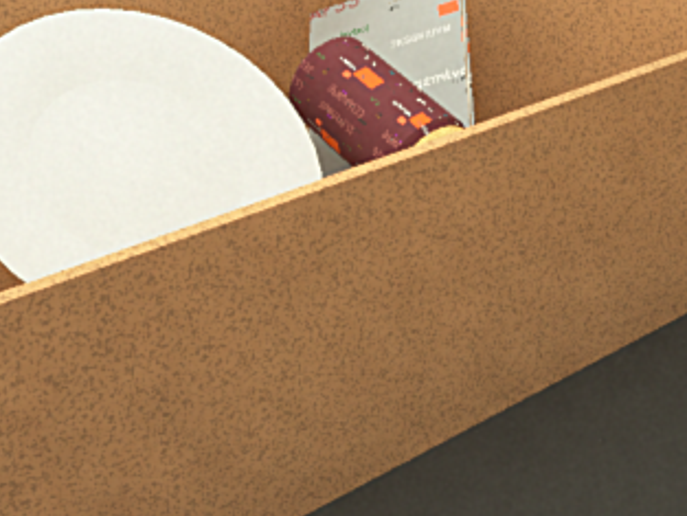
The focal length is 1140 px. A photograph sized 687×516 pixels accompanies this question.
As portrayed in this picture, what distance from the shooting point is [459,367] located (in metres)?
0.699

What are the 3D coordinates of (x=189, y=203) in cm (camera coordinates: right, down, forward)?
(-9.9, -3.5, 73.0)

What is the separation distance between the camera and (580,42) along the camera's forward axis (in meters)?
0.930

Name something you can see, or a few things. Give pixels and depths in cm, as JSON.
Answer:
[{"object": "jar", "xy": [363, 104], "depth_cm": 78.5}, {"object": "plate", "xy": [113, 137], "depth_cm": 73.3}]

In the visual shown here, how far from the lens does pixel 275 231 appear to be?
1.763 ft

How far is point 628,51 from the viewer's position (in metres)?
0.897

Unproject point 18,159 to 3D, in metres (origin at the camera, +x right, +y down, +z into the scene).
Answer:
(-0.203, -0.061, 0.693)

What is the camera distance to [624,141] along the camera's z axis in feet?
2.279

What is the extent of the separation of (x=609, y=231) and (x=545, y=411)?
12.3cm

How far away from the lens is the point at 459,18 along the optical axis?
2.949 feet

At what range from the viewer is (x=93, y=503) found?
0.547 m

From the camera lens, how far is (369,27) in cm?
93.7
